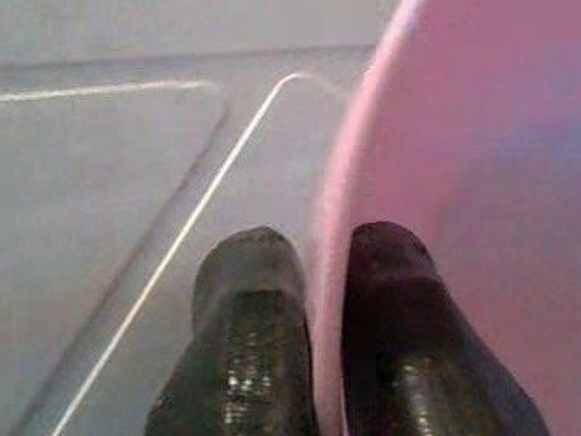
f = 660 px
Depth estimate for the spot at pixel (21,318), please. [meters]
0.10 m

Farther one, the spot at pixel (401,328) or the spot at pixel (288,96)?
The spot at pixel (288,96)

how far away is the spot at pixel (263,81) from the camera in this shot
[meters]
0.13 m

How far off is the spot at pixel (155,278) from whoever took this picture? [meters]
0.11 m

